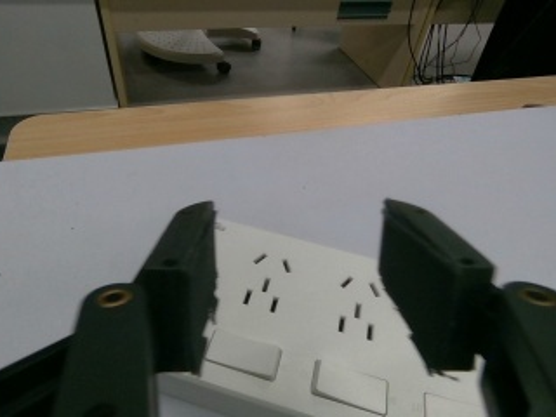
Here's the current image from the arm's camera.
Measured in 3D, the distance from the point at (317,18) to the point at (158,292) is 146.3 cm.
The camera sees the point at (438,343) at a depth of 7.9 cm.
Of the point at (158,292) and the point at (273,176), the shallower in depth is the point at (158,292).
Between the point at (317,18) and the point at (496,357), the nearer to the camera turns out to be the point at (496,357).
The camera is separated from the point at (117,304) by 6.5 cm.
The image puts the point at (68,49) at a depth of 113.0 cm.
The distance of the point at (68,49) from the point at (273,176) is about 116.8 cm.
